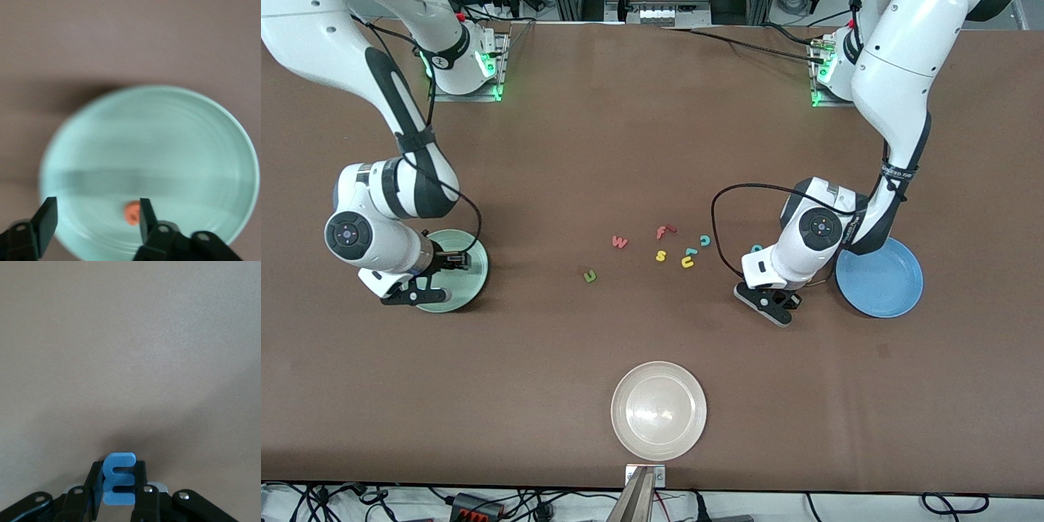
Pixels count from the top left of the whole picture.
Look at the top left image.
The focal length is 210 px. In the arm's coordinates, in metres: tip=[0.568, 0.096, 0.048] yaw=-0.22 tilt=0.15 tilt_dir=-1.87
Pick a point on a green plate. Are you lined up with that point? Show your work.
Green plate: pixel (155, 141)
Spot straight below the gripper: (102, 177)
Error right in the image ≈ 0.052 m
Error up in the image ≈ 0.037 m
Image right, in the arm's axes = (cos(yaw), sin(yaw)) = (cos(-0.22), sin(-0.22)) = (0.976, -0.218)
Image up, in the arm's axes = (-sin(yaw), cos(yaw)) = (0.218, 0.976)
Move = error right × image right + error up × image up = 0.052 × (0.976, -0.218) + 0.037 × (0.218, 0.976) = (0.059, 0.025) m
Goal = tip + move = (0.568, 0.096) + (0.059, 0.025) = (0.627, 0.121) m
Length of the move = √(0.059² + 0.025²) = 0.064 m
Lined up (within 0.02 m)? 0.064 ≥ 0.02, so no
